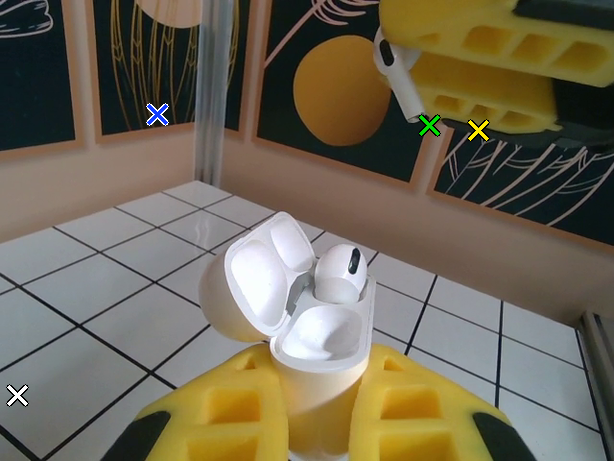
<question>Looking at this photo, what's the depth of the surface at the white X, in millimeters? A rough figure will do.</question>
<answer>The distance between the lens and the surface at the white X is 307 mm.</answer>
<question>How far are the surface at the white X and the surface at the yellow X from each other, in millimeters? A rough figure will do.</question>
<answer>The vector from the surface at the white X to the surface at the yellow X has a length of 383 mm.</answer>
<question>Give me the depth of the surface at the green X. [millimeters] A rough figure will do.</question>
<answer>The surface at the green X appears at a camera distance of 601 mm.</answer>
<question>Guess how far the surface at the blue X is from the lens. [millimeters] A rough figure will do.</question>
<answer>In this image, the depth of the surface at the blue X is roughly 658 mm.</answer>
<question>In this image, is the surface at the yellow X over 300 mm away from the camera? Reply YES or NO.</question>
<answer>NO</answer>
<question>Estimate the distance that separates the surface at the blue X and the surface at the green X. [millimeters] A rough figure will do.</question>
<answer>Going straight from the surface at the blue X to the surface at the green X covers 459 mm.</answer>
